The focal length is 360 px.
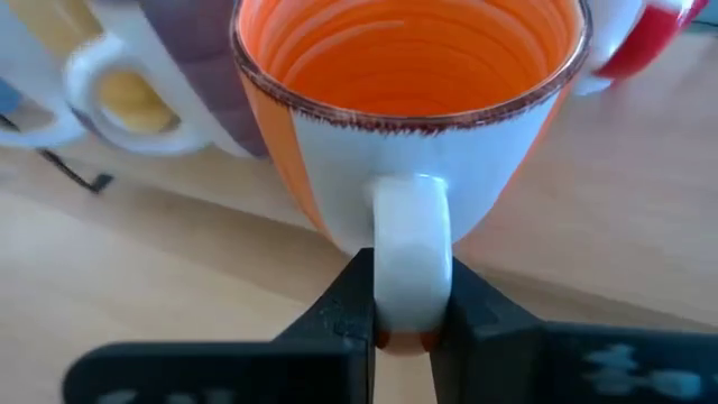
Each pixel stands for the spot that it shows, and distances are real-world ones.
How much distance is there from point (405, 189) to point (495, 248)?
114 mm

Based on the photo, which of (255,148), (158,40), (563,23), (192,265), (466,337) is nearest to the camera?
(466,337)

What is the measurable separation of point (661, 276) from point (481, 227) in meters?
0.08

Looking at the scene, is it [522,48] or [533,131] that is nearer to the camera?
[533,131]

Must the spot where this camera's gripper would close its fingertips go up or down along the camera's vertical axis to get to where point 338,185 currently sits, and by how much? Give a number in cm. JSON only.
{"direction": "up", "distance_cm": 2.2}

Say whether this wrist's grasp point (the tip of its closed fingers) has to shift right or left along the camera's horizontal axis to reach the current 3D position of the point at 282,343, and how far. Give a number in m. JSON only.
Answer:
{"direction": "left", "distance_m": 0.018}

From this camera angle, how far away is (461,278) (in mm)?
81

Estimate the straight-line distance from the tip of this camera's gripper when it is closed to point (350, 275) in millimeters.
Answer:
30

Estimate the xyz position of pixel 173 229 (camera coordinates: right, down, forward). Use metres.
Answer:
(-0.131, 0.019, 0.254)

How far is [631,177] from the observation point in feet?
0.61

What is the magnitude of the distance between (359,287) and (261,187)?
0.15 metres

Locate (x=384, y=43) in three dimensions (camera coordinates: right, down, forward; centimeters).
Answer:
(0.8, -5.5, 12.7)

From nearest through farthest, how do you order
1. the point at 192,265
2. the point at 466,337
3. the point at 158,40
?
the point at 466,337
the point at 158,40
the point at 192,265

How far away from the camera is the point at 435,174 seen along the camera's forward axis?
8.1 cm

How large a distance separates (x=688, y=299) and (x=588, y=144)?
8.8 centimetres

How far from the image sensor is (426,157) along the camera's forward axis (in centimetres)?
7.6

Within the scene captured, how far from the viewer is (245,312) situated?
215 millimetres

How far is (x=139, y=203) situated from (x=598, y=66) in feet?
0.97

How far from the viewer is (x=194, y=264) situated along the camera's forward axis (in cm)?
23.7

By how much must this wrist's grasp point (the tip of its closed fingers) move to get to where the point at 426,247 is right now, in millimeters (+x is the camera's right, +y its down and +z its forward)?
(3, -9, -34)

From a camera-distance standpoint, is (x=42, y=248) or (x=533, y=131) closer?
(x=533, y=131)

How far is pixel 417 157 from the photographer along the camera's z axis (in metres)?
0.08

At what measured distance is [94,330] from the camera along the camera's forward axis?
219 mm

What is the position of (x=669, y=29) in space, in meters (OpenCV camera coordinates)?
(0.112, -0.062, 0.131)

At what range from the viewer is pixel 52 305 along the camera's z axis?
0.23 m

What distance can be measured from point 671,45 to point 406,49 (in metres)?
0.22
